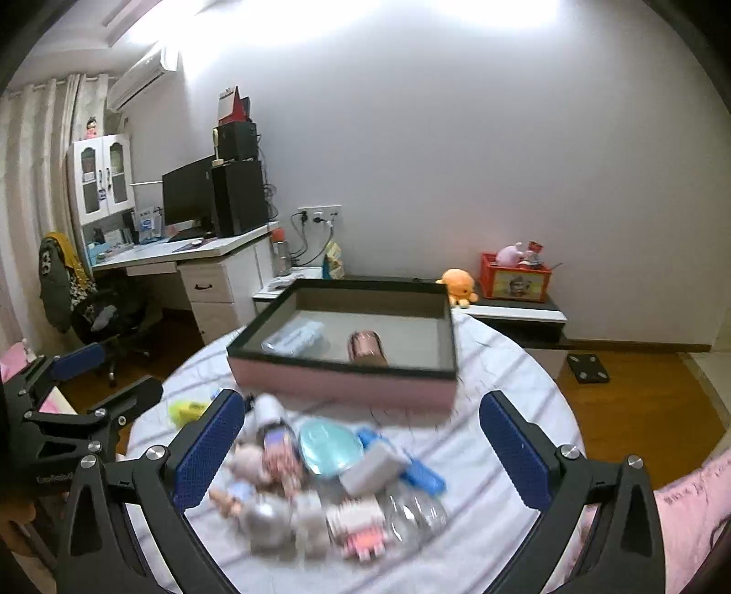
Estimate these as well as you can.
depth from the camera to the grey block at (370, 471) Approx. 193 millimetres
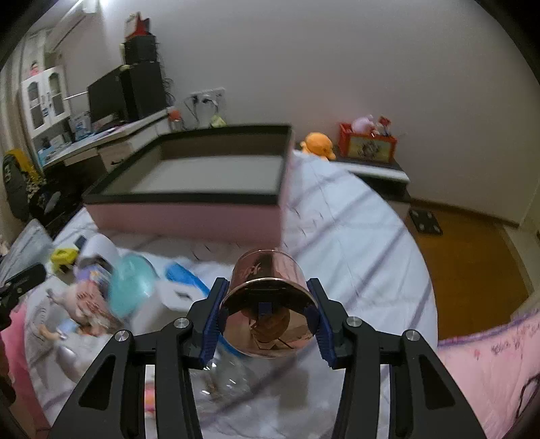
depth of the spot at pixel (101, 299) Approx. 124 millimetres
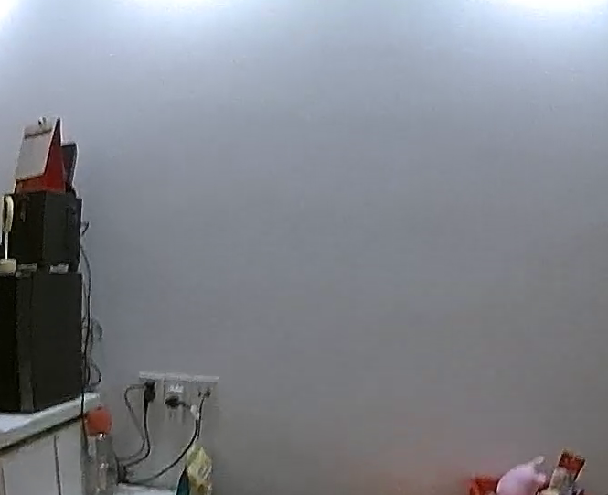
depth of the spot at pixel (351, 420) Approx. 1491 millimetres
